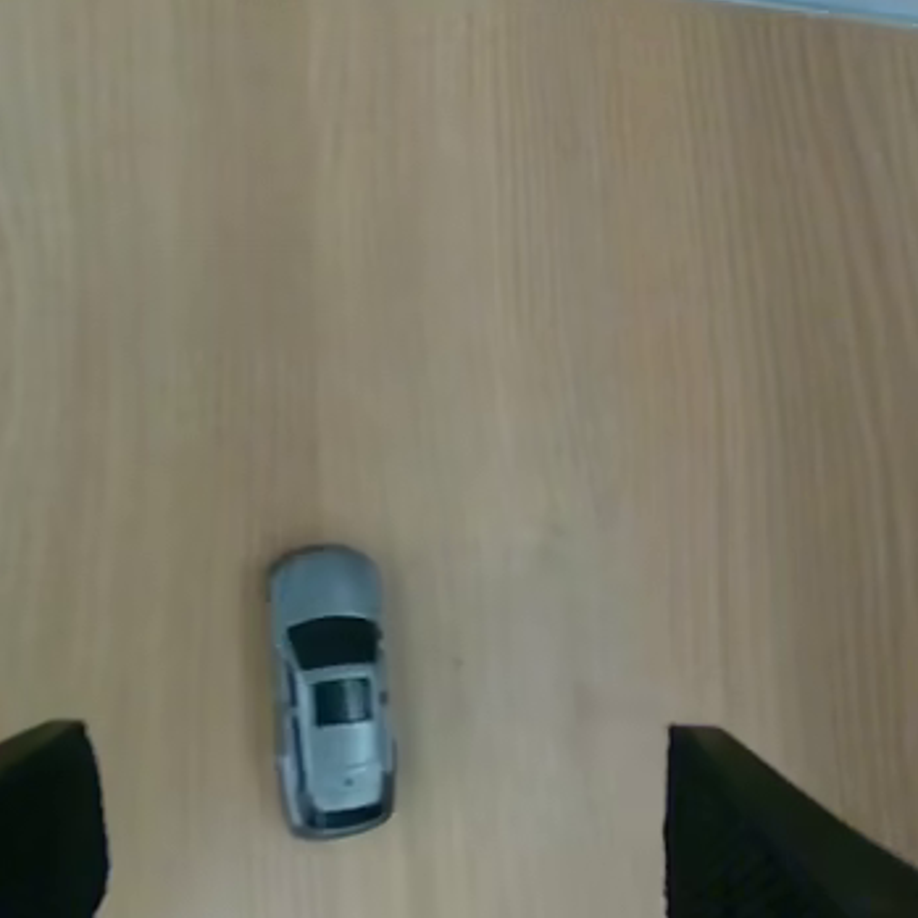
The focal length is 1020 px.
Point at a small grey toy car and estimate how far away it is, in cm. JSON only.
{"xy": [338, 758], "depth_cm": 22.9}
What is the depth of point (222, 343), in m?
0.257
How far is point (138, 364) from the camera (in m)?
0.250
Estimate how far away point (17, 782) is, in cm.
9.8
